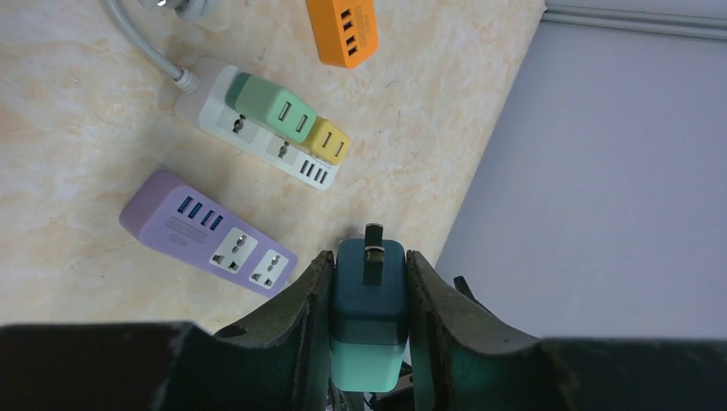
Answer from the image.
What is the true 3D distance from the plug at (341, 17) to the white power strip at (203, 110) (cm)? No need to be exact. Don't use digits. fourteen centimetres
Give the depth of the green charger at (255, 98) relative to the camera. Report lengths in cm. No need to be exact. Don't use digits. twenty-three centimetres
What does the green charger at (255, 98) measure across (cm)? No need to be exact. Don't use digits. three centimetres
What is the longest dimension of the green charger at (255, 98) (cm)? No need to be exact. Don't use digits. six centimetres
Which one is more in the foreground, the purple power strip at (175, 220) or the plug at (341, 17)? the purple power strip
